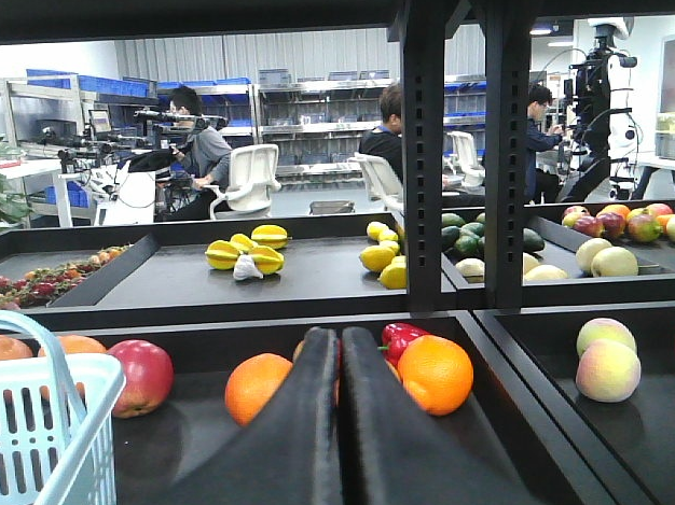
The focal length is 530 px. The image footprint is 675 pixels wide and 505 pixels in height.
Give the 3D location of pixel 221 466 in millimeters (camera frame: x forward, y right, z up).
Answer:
(68, -14, -27)

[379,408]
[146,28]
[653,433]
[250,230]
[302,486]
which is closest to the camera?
[302,486]

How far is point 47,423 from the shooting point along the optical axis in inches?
21.29

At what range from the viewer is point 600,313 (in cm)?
80.8

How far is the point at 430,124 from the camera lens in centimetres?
77.7

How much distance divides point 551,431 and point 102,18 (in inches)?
41.46

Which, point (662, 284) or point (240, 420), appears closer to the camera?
point (240, 420)

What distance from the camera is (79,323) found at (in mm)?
922

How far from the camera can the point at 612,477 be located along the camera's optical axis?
0.456m

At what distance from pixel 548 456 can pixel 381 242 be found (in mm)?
937

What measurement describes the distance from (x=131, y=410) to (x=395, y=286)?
1.895ft

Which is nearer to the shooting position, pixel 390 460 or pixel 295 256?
pixel 390 460

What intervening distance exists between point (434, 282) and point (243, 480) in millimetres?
794

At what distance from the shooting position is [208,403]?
0.745 meters

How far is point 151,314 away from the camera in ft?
3.021

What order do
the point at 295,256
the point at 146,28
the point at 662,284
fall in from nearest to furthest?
1. the point at 662,284
2. the point at 146,28
3. the point at 295,256

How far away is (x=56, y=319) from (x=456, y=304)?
0.681m

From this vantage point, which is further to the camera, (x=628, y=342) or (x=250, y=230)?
(x=250, y=230)

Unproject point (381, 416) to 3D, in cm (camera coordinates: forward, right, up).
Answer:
(8.2, 0.7, -2.5)

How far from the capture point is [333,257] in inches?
55.85

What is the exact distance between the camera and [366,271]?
1.282m

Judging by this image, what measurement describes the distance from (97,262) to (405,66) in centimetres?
101.1

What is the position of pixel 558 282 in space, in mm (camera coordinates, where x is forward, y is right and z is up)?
(926, 379, -52)
